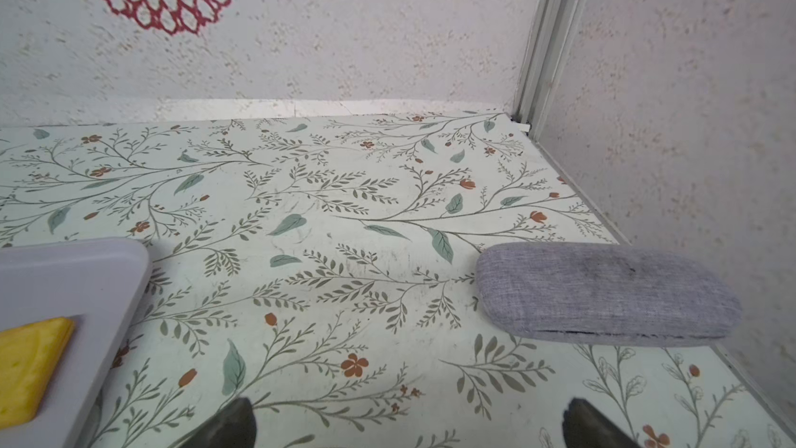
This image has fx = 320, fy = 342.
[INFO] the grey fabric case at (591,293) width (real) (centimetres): 6
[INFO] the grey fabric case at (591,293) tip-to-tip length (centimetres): 16
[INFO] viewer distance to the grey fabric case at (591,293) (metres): 0.19
